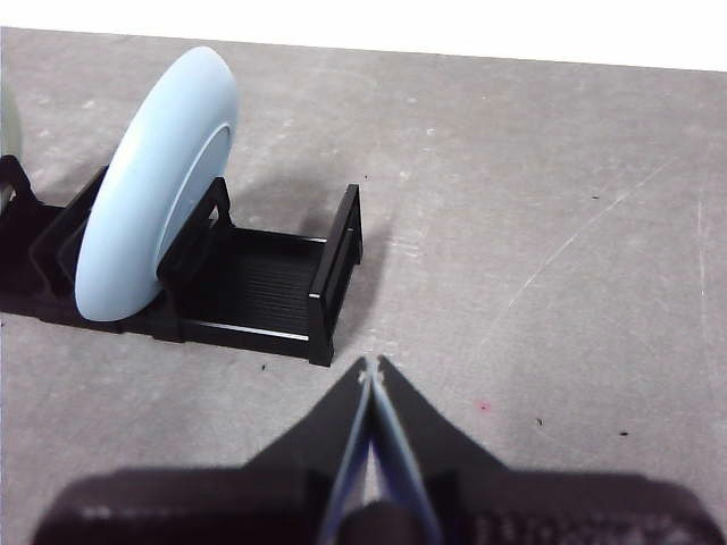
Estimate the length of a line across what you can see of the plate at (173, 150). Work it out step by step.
Real span ≈ 18.2 cm
Opposite edges: (86, 318), (222, 60)
Apparent span = √((222 − 86)² + (318 − 60)²) = 292 px
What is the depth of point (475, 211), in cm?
48.8
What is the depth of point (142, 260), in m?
0.308
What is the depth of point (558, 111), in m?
0.603
